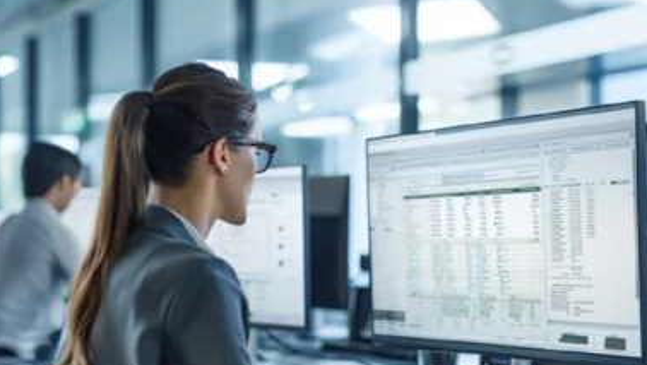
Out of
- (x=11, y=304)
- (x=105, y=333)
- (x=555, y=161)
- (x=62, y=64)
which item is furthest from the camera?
(x=62, y=64)

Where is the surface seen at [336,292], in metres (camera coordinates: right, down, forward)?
(0.03, 0.29, 2.80)

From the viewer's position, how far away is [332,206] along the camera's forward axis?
287cm

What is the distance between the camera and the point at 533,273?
5.83ft

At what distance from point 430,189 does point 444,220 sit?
0.07m

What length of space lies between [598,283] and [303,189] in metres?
0.99

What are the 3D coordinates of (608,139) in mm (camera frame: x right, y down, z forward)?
(453, -68, 1655)

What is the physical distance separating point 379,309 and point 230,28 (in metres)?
4.21

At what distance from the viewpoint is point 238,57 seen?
586cm

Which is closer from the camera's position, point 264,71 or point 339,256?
point 339,256

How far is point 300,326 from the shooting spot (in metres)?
2.56

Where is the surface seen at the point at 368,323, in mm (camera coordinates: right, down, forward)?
(125, 385, 2870)

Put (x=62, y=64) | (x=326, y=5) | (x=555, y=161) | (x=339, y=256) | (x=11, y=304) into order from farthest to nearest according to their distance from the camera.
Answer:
(x=62, y=64) → (x=326, y=5) → (x=11, y=304) → (x=339, y=256) → (x=555, y=161)

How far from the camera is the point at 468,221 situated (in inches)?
74.5

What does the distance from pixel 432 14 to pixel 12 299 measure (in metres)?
2.10

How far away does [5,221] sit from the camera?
3.74 metres

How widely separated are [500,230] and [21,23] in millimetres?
8030

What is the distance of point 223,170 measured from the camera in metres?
1.64

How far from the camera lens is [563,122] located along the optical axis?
172 cm

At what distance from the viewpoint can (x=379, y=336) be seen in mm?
2116

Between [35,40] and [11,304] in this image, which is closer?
[11,304]

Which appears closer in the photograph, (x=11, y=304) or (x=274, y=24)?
(x=11, y=304)

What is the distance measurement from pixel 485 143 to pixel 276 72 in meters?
4.05
